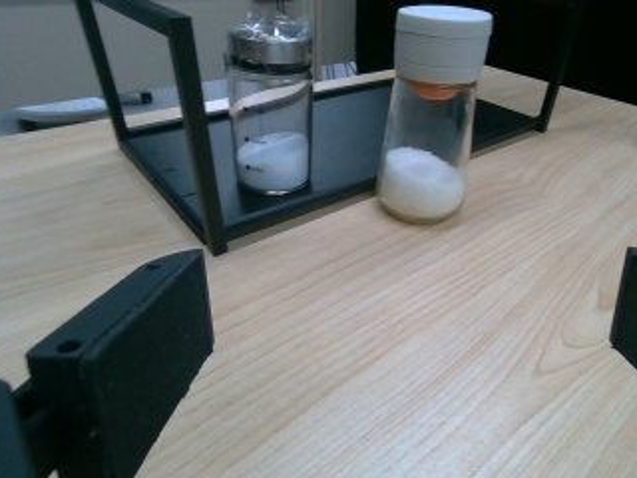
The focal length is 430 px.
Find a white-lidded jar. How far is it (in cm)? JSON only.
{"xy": [442, 30], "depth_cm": 23.8}
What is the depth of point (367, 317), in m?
0.233
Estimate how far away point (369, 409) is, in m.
0.188
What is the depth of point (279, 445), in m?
0.172
